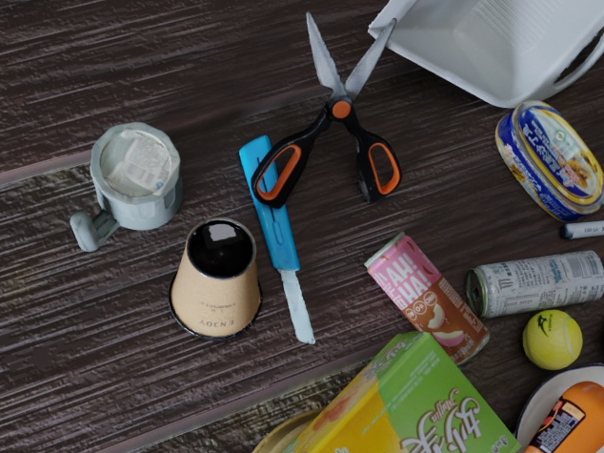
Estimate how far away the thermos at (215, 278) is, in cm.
83.3
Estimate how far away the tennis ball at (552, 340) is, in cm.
95.3
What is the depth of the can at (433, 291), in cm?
92.4
